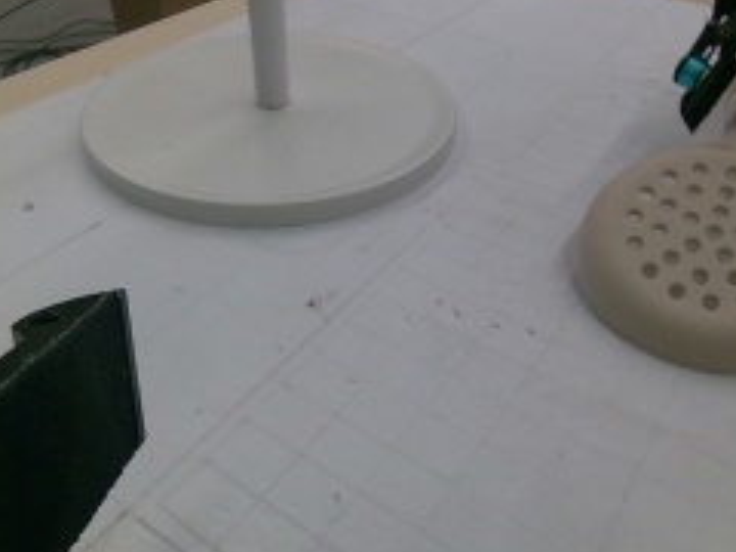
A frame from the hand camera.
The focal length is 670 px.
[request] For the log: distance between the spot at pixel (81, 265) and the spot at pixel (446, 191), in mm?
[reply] Around 175 millimeters
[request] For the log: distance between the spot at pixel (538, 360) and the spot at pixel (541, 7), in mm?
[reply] Around 401 millimeters
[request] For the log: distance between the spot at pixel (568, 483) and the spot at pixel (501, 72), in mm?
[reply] Around 316 millimeters
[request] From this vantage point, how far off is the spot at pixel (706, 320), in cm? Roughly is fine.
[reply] Around 25 centimeters
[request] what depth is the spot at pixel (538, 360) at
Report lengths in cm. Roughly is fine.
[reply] Around 25 centimeters
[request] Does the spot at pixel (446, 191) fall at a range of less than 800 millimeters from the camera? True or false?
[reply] True
